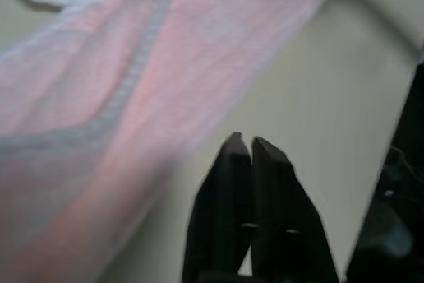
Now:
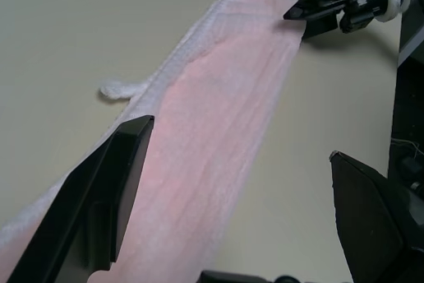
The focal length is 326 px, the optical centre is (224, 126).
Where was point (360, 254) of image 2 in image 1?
on the gripper
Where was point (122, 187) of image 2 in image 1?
on the gripper
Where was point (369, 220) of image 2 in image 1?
on the gripper
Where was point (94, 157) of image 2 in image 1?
on the gripper
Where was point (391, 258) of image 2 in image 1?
on the gripper
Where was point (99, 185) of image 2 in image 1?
on the gripper
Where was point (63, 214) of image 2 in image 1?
on the gripper
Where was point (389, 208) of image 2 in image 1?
on the gripper
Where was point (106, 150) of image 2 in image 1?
on the gripper
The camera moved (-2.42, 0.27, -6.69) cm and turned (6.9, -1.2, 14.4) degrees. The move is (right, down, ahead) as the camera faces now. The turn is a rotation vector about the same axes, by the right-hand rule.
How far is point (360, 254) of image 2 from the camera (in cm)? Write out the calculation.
Match in image 1: it moves with the camera, so can't triangulate
Depth ≈ 9.6 cm
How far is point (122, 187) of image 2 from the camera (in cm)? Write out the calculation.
Match in image 1: it moves with the camera, so can't triangulate
Depth ≈ 8.3 cm
